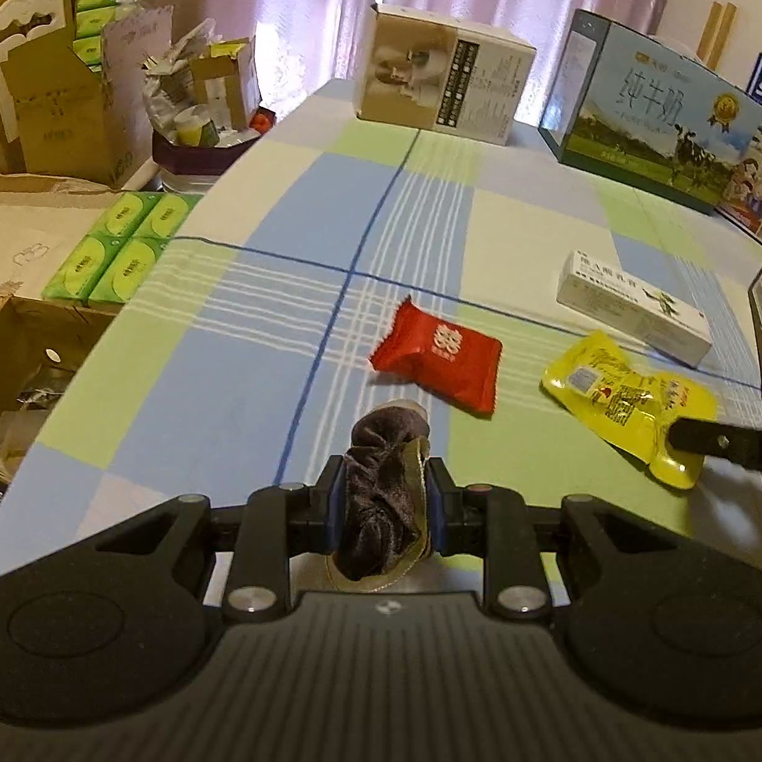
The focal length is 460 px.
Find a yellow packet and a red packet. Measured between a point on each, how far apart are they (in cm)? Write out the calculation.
Yellow packet: pixel (629, 401), depth ≈ 24.0 cm
Red packet: pixel (437, 357), depth ≈ 22.7 cm
Difference across the image ≈ 11.8 cm
Depth difference = 24.0 - 22.7 = 1.3 cm
Distance = √(difference across the image² + depth difference²) = √(11.8² + 1.3²) = 11.9 cm
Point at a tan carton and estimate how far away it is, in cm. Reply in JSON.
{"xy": [444, 86], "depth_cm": 45.0}
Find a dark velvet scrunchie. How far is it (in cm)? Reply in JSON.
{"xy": [382, 488], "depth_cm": 14.4}
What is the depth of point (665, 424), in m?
0.228
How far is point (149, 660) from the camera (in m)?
0.043
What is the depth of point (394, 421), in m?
0.162
